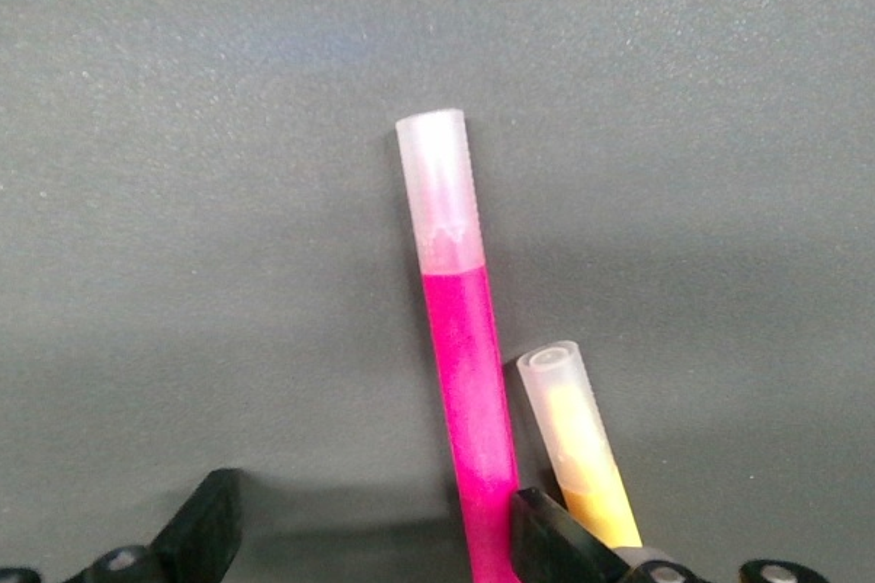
Prompt: How should I move, left or right, to get my gripper in line with the yellow pen?
Response: right

Prompt: how much the gripper must go left-right, up-down and front-back for touching the magenta marker?
Response: right by 22mm, then up by 46mm, then back by 31mm

